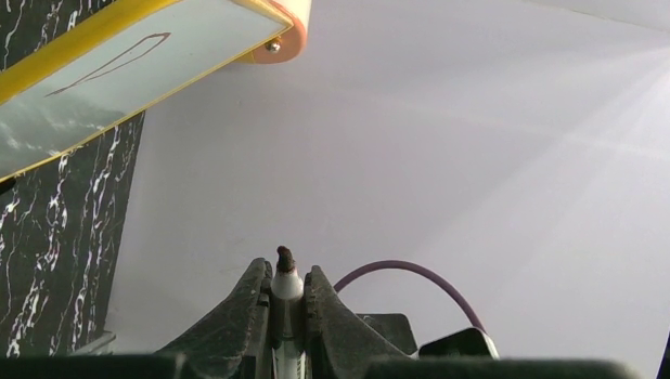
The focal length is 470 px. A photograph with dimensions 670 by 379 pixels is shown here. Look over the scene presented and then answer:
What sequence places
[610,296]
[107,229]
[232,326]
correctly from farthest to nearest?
[610,296], [107,229], [232,326]

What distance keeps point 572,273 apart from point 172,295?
713 mm

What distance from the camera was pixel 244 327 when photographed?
88mm

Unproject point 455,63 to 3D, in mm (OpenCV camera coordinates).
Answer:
(215, -225, 876)

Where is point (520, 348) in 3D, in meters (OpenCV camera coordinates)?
(0.329, 0.283, 0.844)

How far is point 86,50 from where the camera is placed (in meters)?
0.121

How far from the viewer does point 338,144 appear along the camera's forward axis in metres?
0.847

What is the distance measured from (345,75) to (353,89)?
0.030 meters

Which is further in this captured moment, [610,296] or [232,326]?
[610,296]

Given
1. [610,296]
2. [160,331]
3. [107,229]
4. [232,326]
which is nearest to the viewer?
[232,326]

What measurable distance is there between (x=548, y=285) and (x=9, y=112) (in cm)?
88.5

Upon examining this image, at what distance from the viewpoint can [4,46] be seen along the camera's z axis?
0.397 meters

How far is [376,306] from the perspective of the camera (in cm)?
83.0

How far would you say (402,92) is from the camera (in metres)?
0.866

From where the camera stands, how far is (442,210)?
33.67 inches

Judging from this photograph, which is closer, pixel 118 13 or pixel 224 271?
pixel 118 13

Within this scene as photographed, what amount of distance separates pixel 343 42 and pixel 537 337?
2.068 feet

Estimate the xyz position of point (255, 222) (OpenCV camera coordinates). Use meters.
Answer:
(-0.142, 0.059, 0.821)

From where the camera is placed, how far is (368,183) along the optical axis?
84.7cm

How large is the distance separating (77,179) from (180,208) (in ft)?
0.808

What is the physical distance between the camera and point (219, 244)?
811 mm

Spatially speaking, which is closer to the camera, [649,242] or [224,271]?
[224,271]

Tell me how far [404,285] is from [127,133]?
20.99 inches
